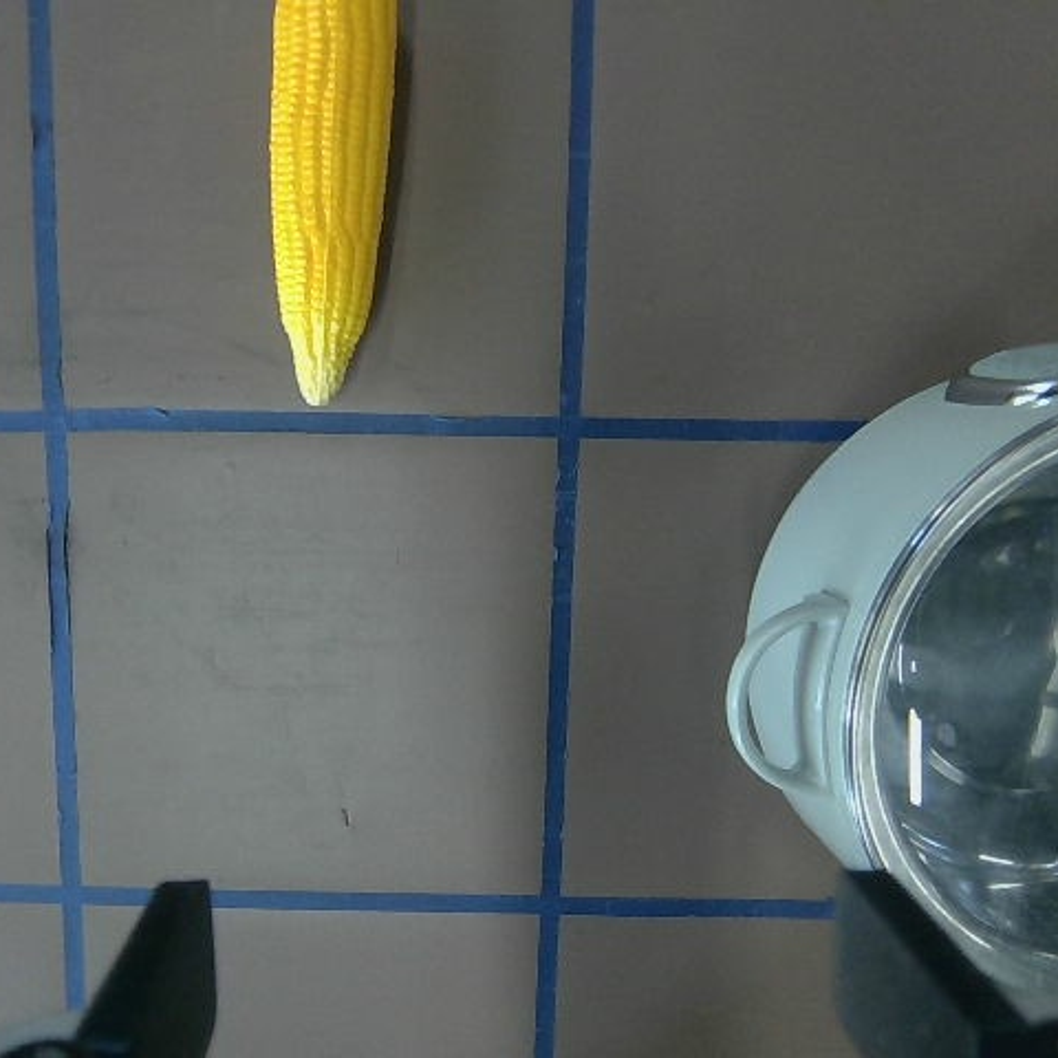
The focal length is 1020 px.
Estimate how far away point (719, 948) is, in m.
0.509
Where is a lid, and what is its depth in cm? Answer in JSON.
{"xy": [995, 673], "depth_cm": 43.7}
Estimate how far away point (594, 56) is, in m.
0.449
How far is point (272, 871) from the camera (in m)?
0.506
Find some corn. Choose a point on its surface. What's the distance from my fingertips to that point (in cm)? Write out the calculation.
Where the fingertips would meet: at (514, 898), depth ≈ 16.0 cm
Corn: at (333, 45), depth ≈ 40.7 cm
Ahead = object depth - fingertip depth = 40.7 - 16.0 = 24.7 cm
Right of the fingertips ≈ -5.4 cm
Down from the fingertips ≈ -25.1 cm
Distance = sqrt(ahead^2 + right^2 + down^2) = sqrt(24.7^2 + (-5.4)^2 + (-25.1)^2) = 35.6 cm
